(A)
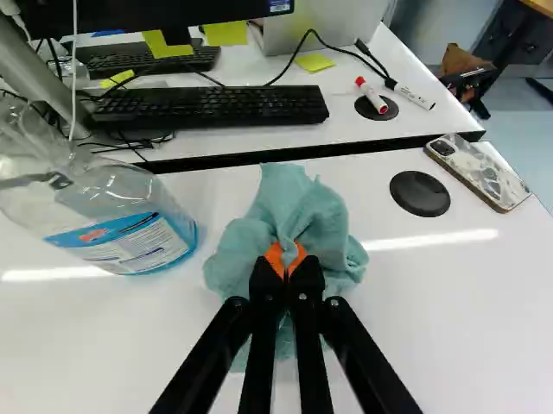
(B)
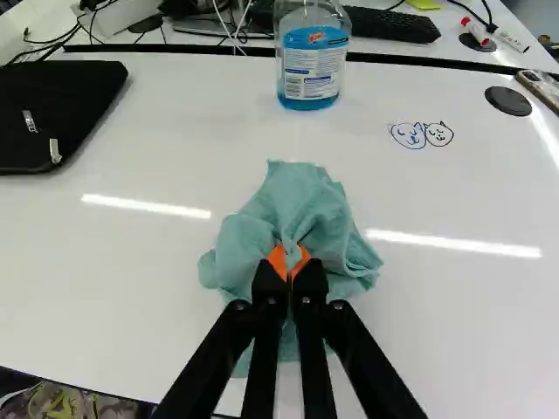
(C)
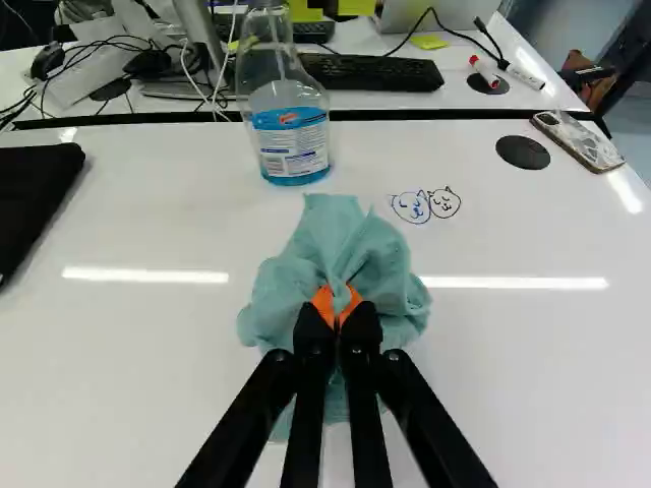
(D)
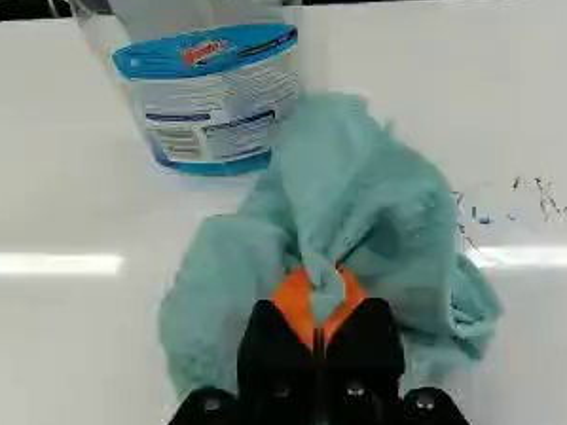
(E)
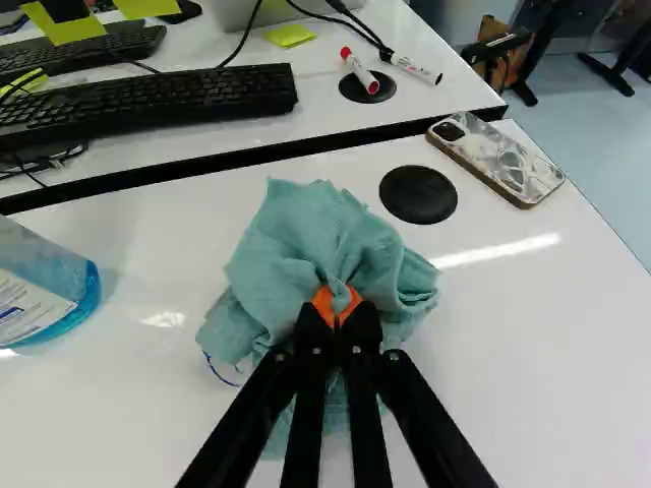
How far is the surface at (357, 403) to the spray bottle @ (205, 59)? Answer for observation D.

173 millimeters

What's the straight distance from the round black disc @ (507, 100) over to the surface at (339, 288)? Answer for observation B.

524 millimeters

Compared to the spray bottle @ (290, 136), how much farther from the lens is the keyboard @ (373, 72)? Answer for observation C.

180 millimeters

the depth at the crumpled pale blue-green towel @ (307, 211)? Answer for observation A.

160 millimeters

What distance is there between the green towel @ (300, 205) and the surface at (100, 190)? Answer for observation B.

308 millimeters

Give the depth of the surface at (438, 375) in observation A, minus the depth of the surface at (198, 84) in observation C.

-282 millimeters

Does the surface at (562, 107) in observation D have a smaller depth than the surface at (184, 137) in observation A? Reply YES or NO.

YES

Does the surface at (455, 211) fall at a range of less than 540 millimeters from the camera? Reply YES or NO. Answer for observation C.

YES

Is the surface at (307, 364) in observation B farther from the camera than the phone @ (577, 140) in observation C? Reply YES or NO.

NO

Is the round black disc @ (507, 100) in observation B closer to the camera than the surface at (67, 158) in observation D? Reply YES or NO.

NO

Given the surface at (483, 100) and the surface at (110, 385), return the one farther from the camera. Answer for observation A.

the surface at (483, 100)

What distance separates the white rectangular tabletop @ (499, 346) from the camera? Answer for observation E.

205 millimeters

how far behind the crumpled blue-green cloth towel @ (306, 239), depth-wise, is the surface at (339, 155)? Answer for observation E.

163 millimeters

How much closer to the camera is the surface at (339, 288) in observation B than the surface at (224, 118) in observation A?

205 millimeters

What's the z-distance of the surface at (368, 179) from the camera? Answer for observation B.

307 millimeters

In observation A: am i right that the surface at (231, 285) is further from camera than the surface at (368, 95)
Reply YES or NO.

NO

